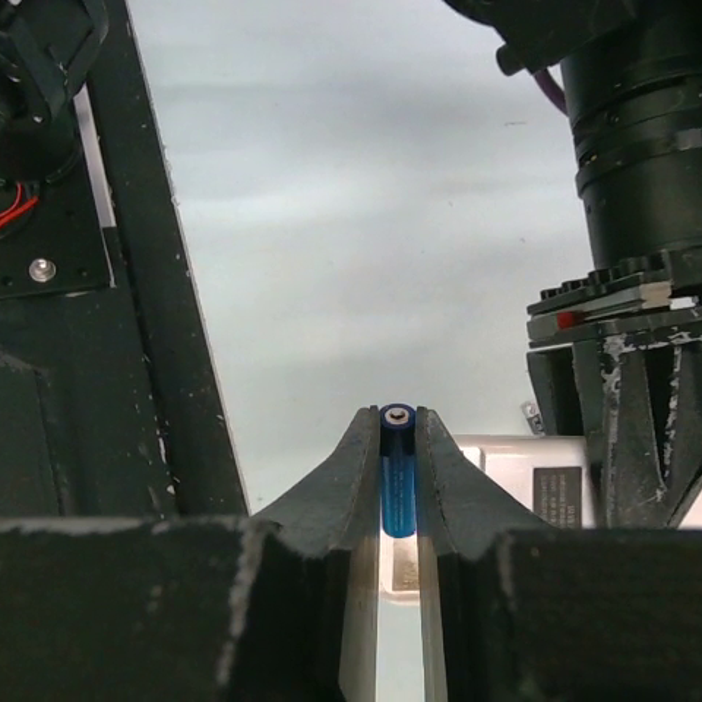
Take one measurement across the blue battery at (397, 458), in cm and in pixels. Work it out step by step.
Actual span ≈ 3.4 cm
Edge pixels: (397, 405), (397, 537)
Span in the image = 537 − 405 = 132 px
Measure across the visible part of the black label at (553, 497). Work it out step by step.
Actual span ≈ 1.7 cm
Edge pixels: (533, 497), (581, 497)
Span in the image = 581 − 533 = 48 px
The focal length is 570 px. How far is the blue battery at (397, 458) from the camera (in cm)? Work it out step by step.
Distance from the camera = focal length × actual span / span in the image = 570 × 3.4 / 132 = 14.7 cm
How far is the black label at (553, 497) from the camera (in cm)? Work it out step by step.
Distance from the camera = focal length × actual span / span in the image = 570 × 1.7 / 48 = 20.2 cm
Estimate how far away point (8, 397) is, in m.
0.323
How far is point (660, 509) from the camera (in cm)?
18.1
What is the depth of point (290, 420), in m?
0.382
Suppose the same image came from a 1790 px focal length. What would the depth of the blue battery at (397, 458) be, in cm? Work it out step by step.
Distance from the camera = focal length × actual span / span in the image = 1790 × 3.4 / 132 = 46.1 cm
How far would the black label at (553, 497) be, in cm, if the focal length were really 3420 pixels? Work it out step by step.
Distance from the camera = focal length × actual span / span in the image = 3420 × 1.7 / 48 = 121.1 cm
